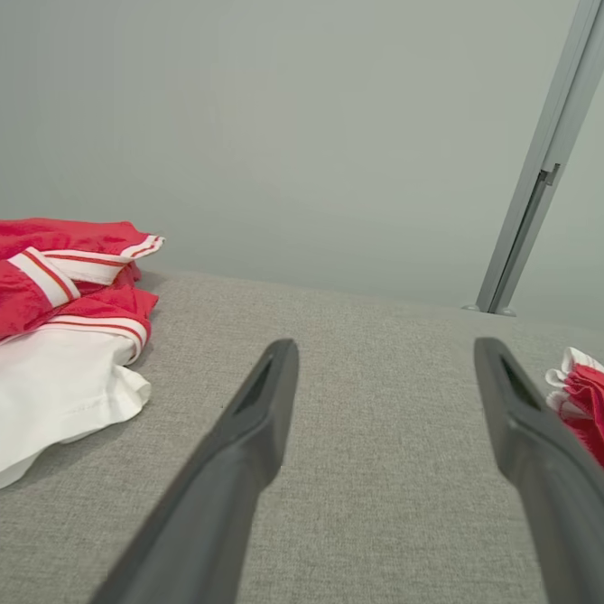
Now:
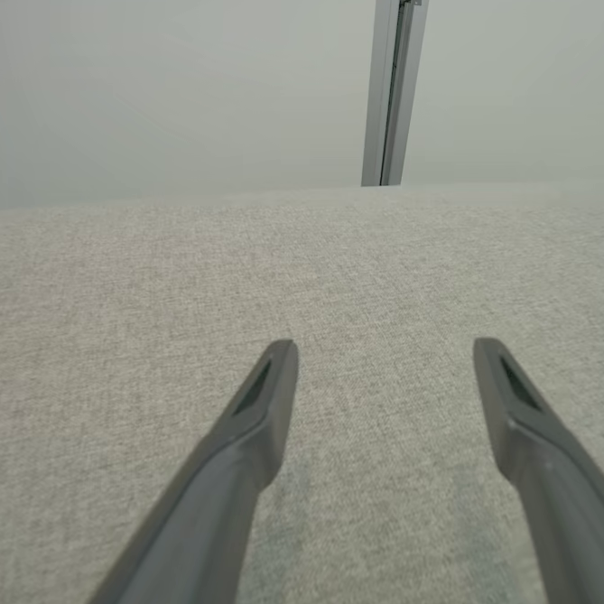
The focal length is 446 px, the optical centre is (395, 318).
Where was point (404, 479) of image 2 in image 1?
[492, 485]
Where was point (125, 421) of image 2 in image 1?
[364, 421]
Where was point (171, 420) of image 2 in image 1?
[385, 427]
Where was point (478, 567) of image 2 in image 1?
[521, 530]
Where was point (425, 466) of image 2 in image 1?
[503, 482]
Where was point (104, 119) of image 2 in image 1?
[312, 228]
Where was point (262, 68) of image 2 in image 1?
[426, 213]
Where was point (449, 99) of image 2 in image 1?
[559, 255]
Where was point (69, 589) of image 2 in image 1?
[349, 480]
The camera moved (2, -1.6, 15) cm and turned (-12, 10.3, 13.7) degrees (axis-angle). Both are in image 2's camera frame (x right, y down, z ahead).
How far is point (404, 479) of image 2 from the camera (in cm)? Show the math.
In image 1: (492, 485)
Lens distortion: small
Without the rotation = (492, 485) rotated by (12, -10.3, -13.7) degrees = (431, 366)
Parallax in y = 366 - 479 = -113 px
Pixels from centre = 366 - 318 = 48 px
Depth = (focal length · move down - pixels from centre · move ahead) / parallax = (446 · (-1.6) - 48 · 15) / (-113) = (-713.6 - 720) / (-113) = -1433.6 / (-113) = 12.7 cm
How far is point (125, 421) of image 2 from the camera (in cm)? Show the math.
In image 1: (364, 421)
Lens distortion: small
Without the rotation = (364, 421) rotated by (12, -10.3, -13.7) degrees = (298, 342)
Parallax in x = 298 - 125 = 173 px
Pixels from centre = 298 - 395 = -97 px
Depth = (focal length · move right - pixels from centre · move ahead) / parallax = (446 · 2 - (-97) · 15) / 173 = (892 - (-1455)) / 173 = 2347 / 173 = 13.6 cm
